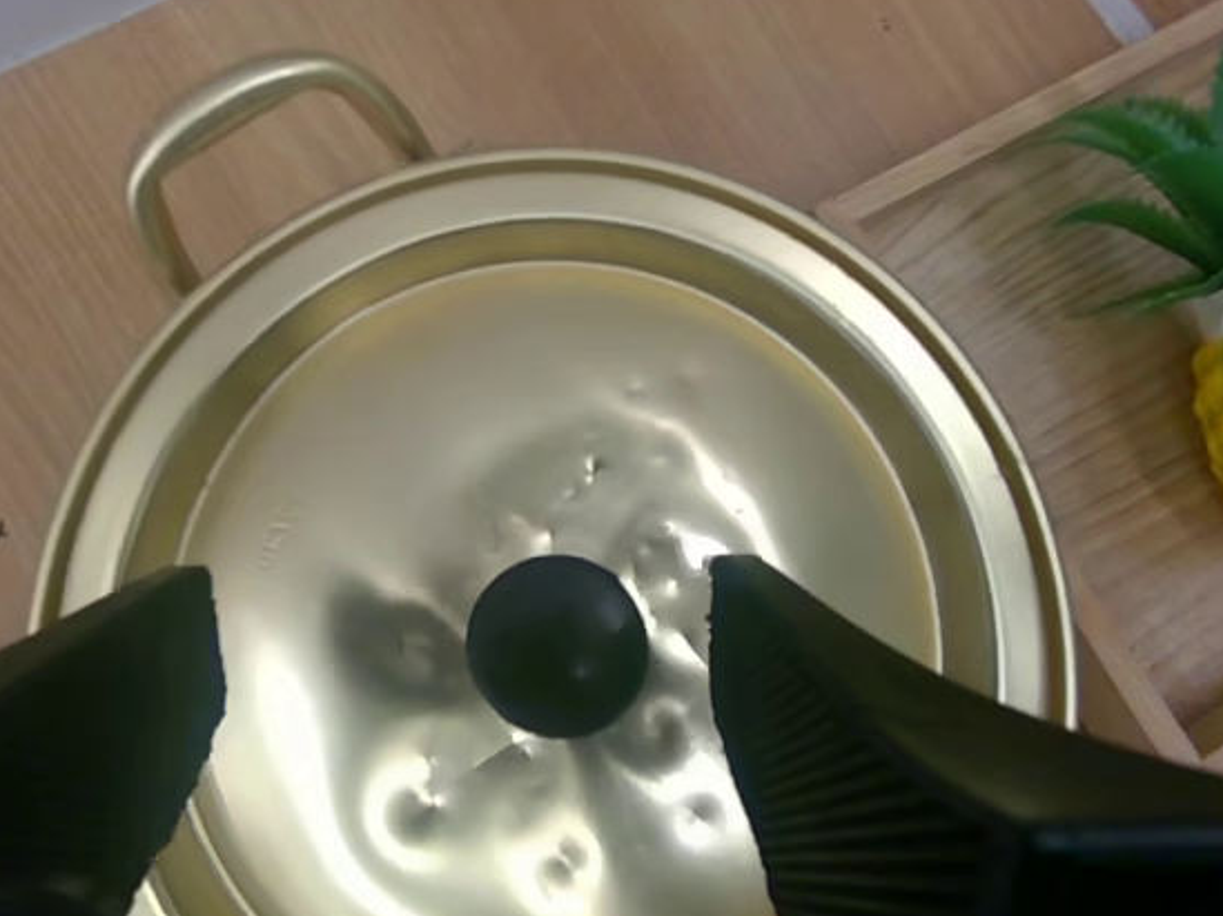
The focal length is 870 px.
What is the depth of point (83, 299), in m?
0.227
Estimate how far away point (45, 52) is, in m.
0.240
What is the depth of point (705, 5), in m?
0.253
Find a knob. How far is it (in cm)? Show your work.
Location: (553, 645)
Endpoints: (506, 569), (609, 725)
Size in pixels = sqrt((609 - 506)**2 + (725 - 569)**2) = 187 px
Physical size ~ 2.7 cm
Distance = focal length * physical size / size in pixels = 870 * 2.7 / 187 = 12.6 cm
